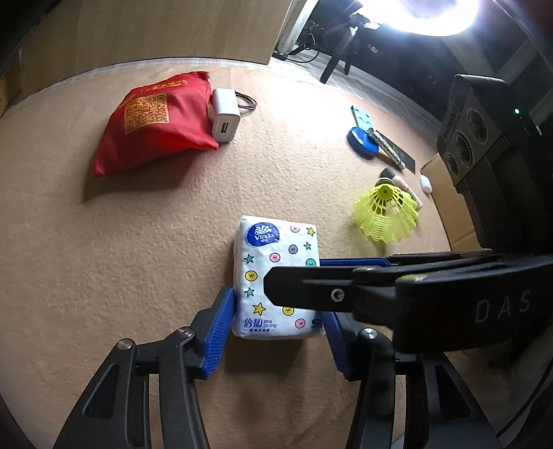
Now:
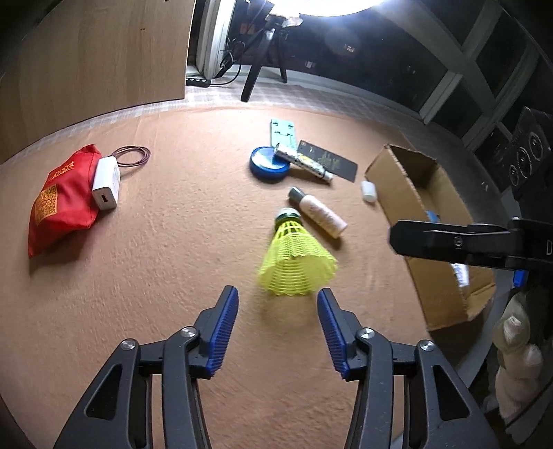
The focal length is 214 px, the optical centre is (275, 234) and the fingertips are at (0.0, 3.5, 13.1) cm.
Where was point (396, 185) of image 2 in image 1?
[446, 185]
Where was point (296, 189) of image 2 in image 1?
[389, 169]
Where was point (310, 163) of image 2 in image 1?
[392, 150]
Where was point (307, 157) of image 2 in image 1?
[389, 145]
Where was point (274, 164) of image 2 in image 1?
[369, 144]
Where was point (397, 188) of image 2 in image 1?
[446, 187]
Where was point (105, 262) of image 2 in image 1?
[225, 195]
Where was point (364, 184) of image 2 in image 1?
[422, 178]
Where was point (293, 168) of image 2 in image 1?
[381, 151]
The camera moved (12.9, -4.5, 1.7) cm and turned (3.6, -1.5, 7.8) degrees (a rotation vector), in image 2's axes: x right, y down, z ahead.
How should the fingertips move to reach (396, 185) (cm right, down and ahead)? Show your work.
In image 1: (446, 185)
Lens distortion: too large to triangulate
Estimated depth ≈ 25.4 cm
Right of the camera ≈ 16.7 cm
Down from the camera ≈ -6.7 cm
Offset = (right, down, depth) − fingertips = (16.7, -6.7, 25.4) − (0.0, 3.5, 13.1) = (16.7, -10.2, 12.3) cm
Between the fingers? no
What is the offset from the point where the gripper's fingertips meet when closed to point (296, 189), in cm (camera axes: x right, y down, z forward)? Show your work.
In image 1: (389, 169)
Lens distortion: too large to triangulate
Estimated depth ≈ 24.4 cm
Right of the camera = (x − centre x) × depth / focal length = (296 − 275) × 24.4 / 214 = 2.4 cm
Down from the camera = (y − centre y) × depth / focal length = (189 − 234) × 24.4 / 214 = -5.1 cm
Offset = (right, down, depth) − fingertips = (2.4, -5.1, 24.4) − (0.0, 3.5, 13.1) = (2.4, -8.6, 11.3) cm
Between the fingers? no
